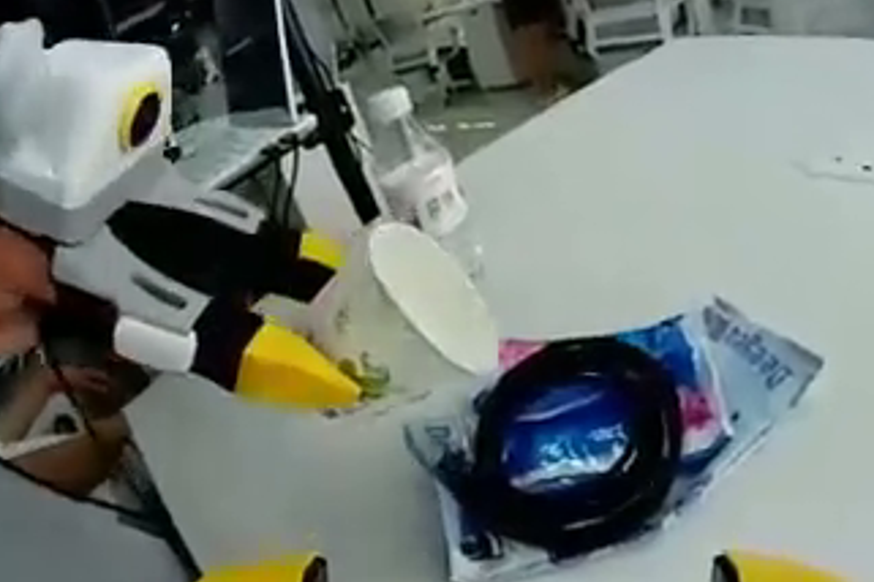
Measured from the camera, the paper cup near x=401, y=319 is 19.8 centimeters away.
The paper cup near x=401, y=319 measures 6.2 centimeters across.
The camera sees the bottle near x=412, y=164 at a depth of 41.0 centimeters.
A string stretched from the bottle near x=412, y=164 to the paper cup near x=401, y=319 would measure 24.0 centimeters.
